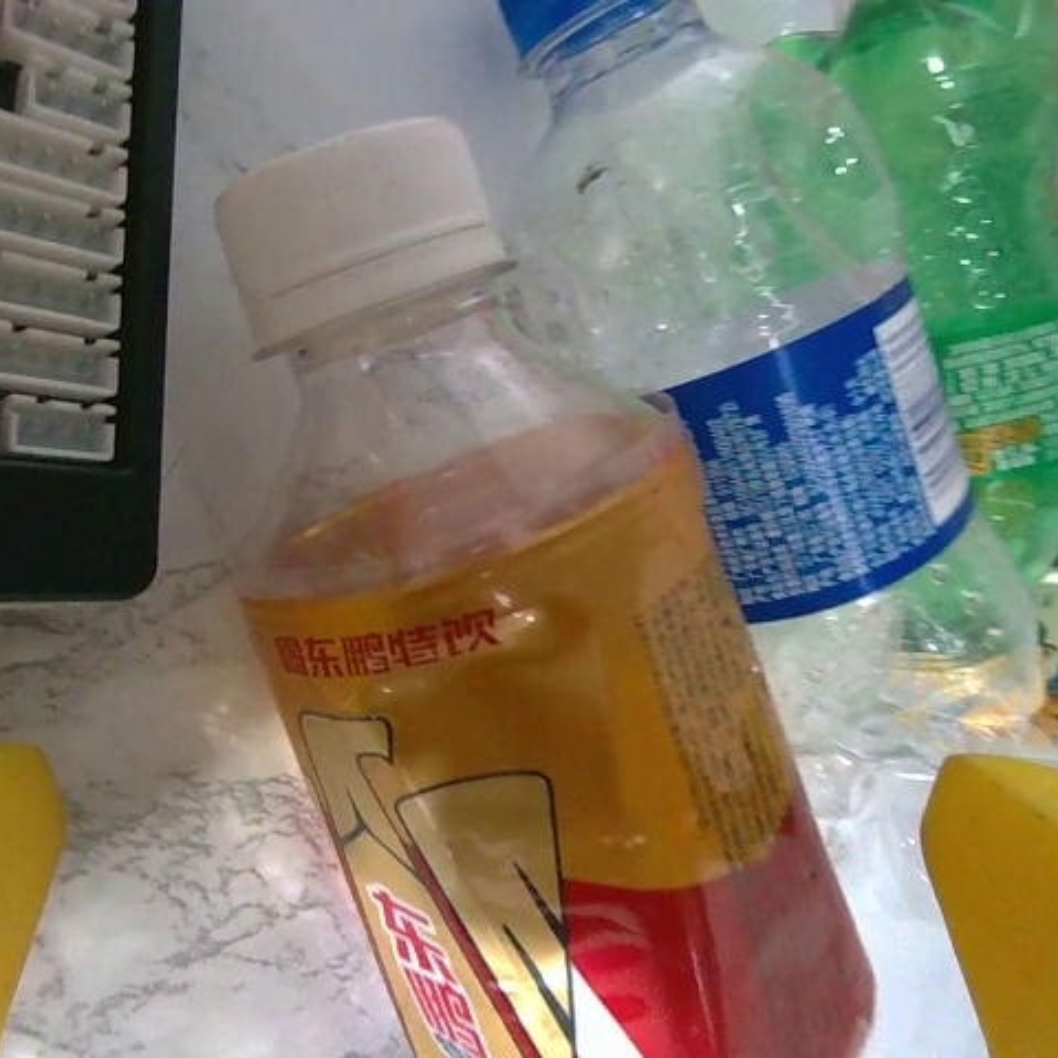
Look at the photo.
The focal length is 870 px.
Q: Cutting a strip off one side of this photo to lose the red-labelled bottle at [530, 664] but keep the green bottle at [984, 285], which side should I cut, right or left?
A: Left.
Q: If the arm is centered on the ribbed white cap at [358, 221] and needs to be centered on the red-labelled bottle at [530, 664], does it move right or left in the camera view?
A: Right.
Q: In a depth map where nearer surfaces are rendered brighter, which of the green bottle at [984, 285] or the red-labelled bottle at [530, 664] would appear brighter?
A: The red-labelled bottle.
Q: If you slide a sheet of paper down over the printed photo from its top edge, which of the green bottle at [984, 285] or the red-labelled bottle at [530, 664] gets hidden first?
A: The green bottle.
Q: Lowering the maximum range of a depth filter until one of the dimpled blue-labelled bottle at [770, 419] or the red-labelled bottle at [530, 664] is dropped, which goes first?
A: The dimpled blue-labelled bottle.
Q: To separate the ribbed white cap at [358, 221] from the green bottle at [984, 285] by inserting the gripper between them, on which side of the green bottle at [984, 285] does it enter in the image, right or left?
A: Left.
